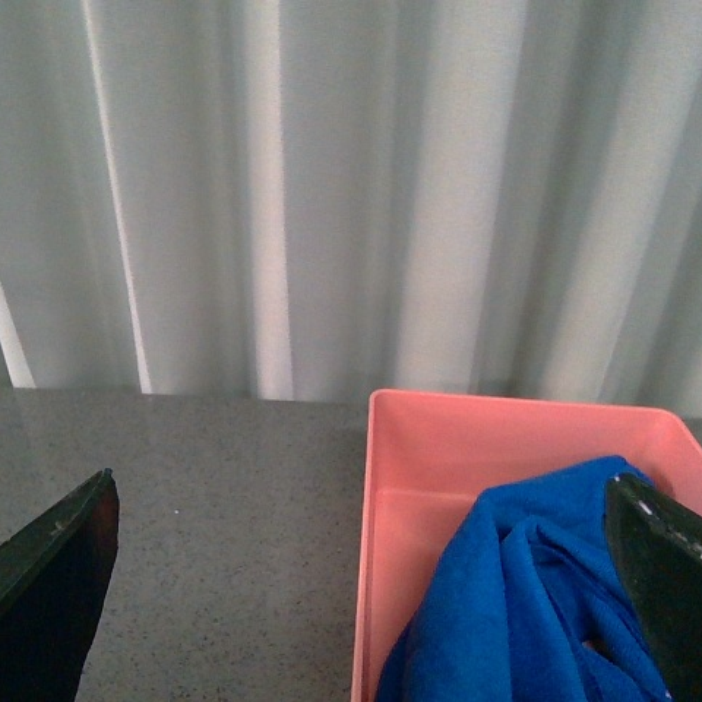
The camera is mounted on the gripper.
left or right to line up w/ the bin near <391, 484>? Right.
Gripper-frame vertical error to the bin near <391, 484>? 11.5 in down.
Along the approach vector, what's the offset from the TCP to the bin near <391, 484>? 12.7 in.
